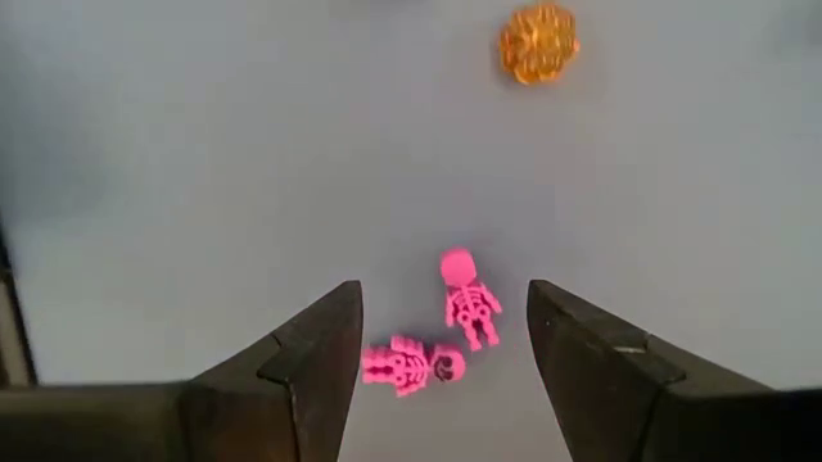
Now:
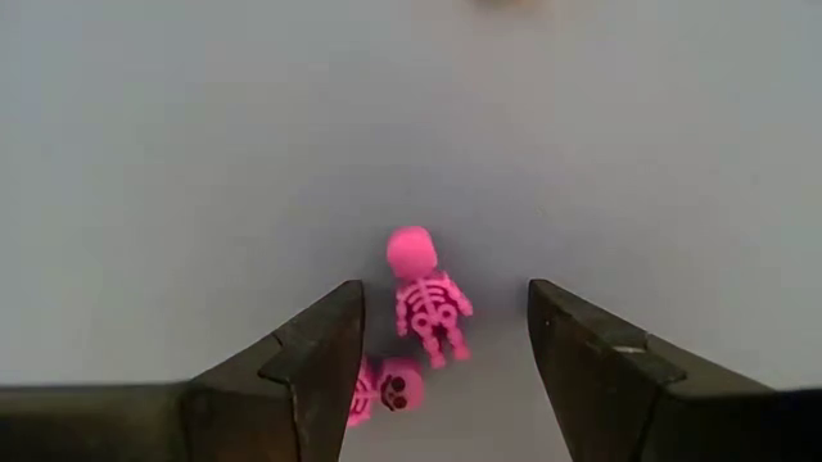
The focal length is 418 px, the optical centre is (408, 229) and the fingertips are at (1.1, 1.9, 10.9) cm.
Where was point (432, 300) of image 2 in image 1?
[472, 302]
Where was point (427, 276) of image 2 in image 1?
[468, 284]
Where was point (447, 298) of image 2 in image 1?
[483, 300]
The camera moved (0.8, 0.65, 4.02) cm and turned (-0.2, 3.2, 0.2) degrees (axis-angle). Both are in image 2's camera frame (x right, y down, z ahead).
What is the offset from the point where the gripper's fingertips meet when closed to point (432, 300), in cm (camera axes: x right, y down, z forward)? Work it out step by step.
Match in image 1: (472, 302)
Lens distortion: small
Corrected for the turn = (472, 302) rotated by (0.2, -3.2, -0.2) degrees = (449, 300)
Shift in x = 449 - 432 = 17 px
Pixels from centre = 449 - 408 = 41 px
Depth = (focal length * move right - pixels from centre * move ahead) / shift = (418 * 0.8 - 41 * 4.02) / 17 = (334.4 - 164.82) / 17 = 169.58 / 17 = 10.0 cm
Right of the camera = (x - centre x) * depth / focal length = (432 - 408) * 10.0 / 418 = 0.6 cm
Down from the camera = (y - centre y) * depth / focal length = (300 - 229) * 10.0 / 418 = 1.7 cm
Offset = (right, down, depth) - fingertips = (0.6, 1.7, 10.0) - (1.1, 1.9, 10.9) = (-0.5, -0.2, -0.9) cm
Is that point where the fingertips would close? yes
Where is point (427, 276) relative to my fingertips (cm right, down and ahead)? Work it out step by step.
Match in image 1: (468, 284)
Lens distortion: small
Corrected for the turn = (468, 284) rotated by (0.2, -3.2, -0.2) degrees = (445, 282)
Shift in x = 445 - 427 = 18 px
Pixels from centre = 445 - 408 = 37 px
Depth = (focal length * move right - pixels from centre * move ahead) / shift = (418 * 0.8 - 37 * 4.02) / 18 = (334.4 - 148.74) / 18 = 185.66 / 18 = 10.3 cm
Right of the camera = (x - centre x) * depth / focal length = (427 - 408) * 10.3 / 418 = 0.5 cm
Down from the camera = (y - centre y) * depth / focal length = (276 - 229) * 10.3 / 418 = 1.2 cm
Offset = (right, down, depth) - fingertips = (0.5, 1.2, 10.3) - (1.1, 1.9, 10.9) = (-0.6, -0.7, -0.6) cm
Is that point where the fingertips would close? yes
